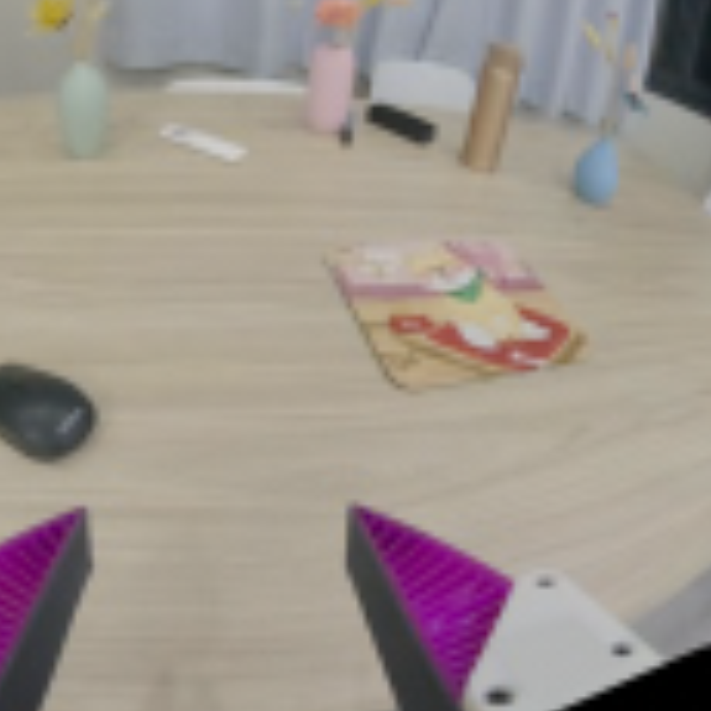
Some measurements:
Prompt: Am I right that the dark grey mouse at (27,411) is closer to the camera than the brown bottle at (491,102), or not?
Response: yes

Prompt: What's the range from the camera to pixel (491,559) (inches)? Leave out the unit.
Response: 13.9

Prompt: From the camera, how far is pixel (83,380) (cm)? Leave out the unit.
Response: 37.7

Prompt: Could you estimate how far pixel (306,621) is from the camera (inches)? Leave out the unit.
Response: 11.6

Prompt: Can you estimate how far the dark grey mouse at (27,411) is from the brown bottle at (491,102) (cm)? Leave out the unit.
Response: 76.0

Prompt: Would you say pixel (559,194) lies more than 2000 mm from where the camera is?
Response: no

